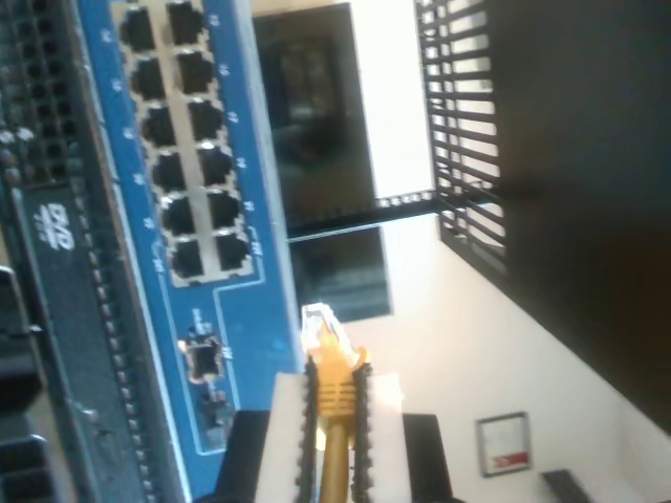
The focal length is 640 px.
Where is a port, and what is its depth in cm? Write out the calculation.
Pixel: (196, 73)
Endpoints: (193, 52), (197, 92)
Apparent span = √((197 - 193)² + (92 - 52)²) = 40 px
Real span ≈ 1.2 cm
Depth = focal length × real span / apparent span = 640 × 1.2 / 40 = 19.2 cm
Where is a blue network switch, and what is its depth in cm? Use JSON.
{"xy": [175, 73], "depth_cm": 19.2}
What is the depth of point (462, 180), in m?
0.547
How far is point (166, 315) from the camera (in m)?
0.208
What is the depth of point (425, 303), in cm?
422.8
